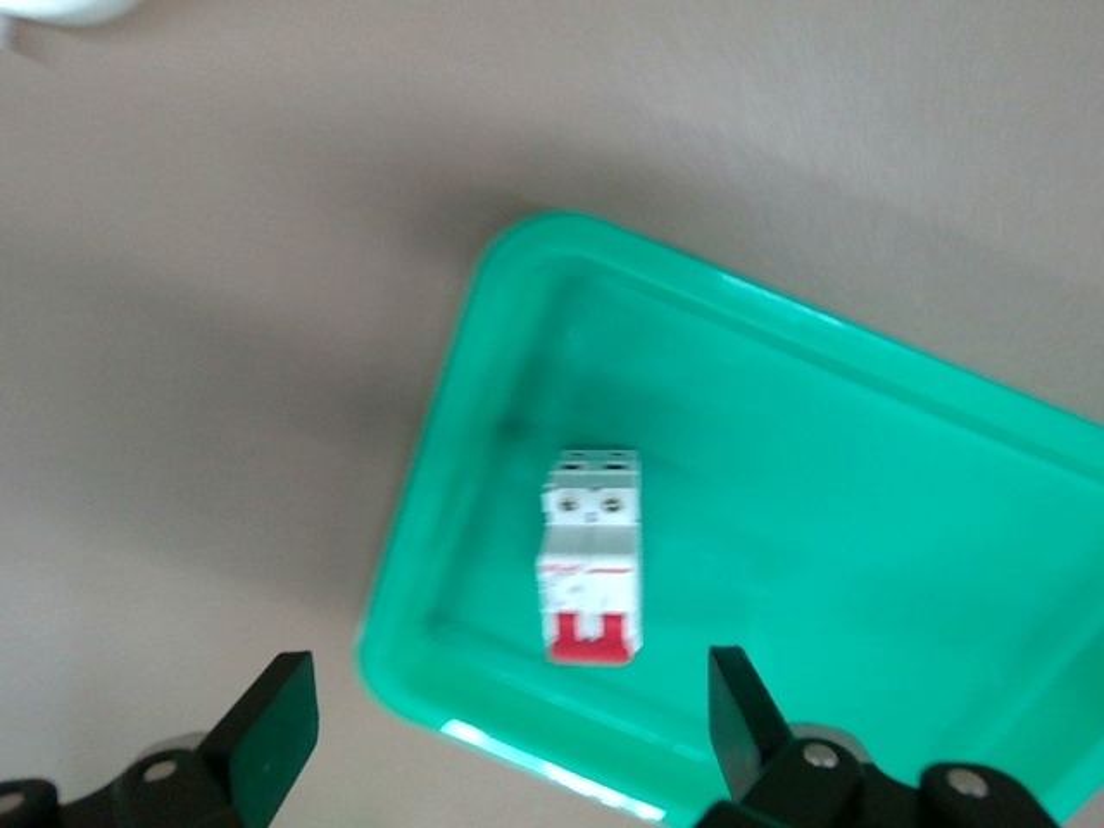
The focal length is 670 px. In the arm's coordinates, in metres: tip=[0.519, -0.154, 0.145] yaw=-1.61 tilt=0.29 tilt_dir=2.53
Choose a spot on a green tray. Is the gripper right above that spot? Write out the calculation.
Green tray: at (875, 518)
Spot straight below the gripper: (572, 463)
Gap right in the picture ≈ 0.130 m
Gap up in the picture ≈ -0.032 m
Picture right, in the arm's axes = (cos(yaw), sin(yaw)) = (cos(-1.61), sin(-1.61)) = (-0.039, -0.999)
Picture up, in the arm's axes = (-sin(yaw), cos(yaw)) = (0.999, -0.039)
Move = gap right · picture right + gap up · picture up = 0.130 · (-0.039, -0.999) + (-0.032) · (0.999, -0.039) = (-0.037, -0.129) m
Target = tip + move = (0.519, -0.154) + (-0.037, -0.129) = (0.482, -0.283) m
Length of the move = √((-0.037)² + (-0.129)²) = 0.134 m
Lined up (within 0.02 m)? 0.134 ≥ 0.02, so no
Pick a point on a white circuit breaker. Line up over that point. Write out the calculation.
White circuit breaker: at (589, 564)
Spot straight below the gripper: (572, 463)
Gap right in the picture ≈ 0.010 m
Gap up in the picture ≈ -0.024 m
Picture right, in the arm's axes = (cos(yaw), sin(yaw)) = (cos(-1.61), sin(-1.61)) = (-0.039, -0.999)
Picture up, in the arm's axes = (-sin(yaw), cos(yaw)) = (0.999, -0.039)
Move = gap right · picture right + gap up · picture up = 0.010 · (-0.039, -0.999) + (-0.024) · (0.999, -0.039) = (-0.024, -0.009) m
Target = tip + move = (0.519, -0.154) + (-0.024, -0.009) = (0.495, -0.163) m
Length of the move = √((-0.024)² + (-0.009)²) = 0.026 m
Lined up before the move (within 0.02 m)? 0.026 ≥ 0.02, so no
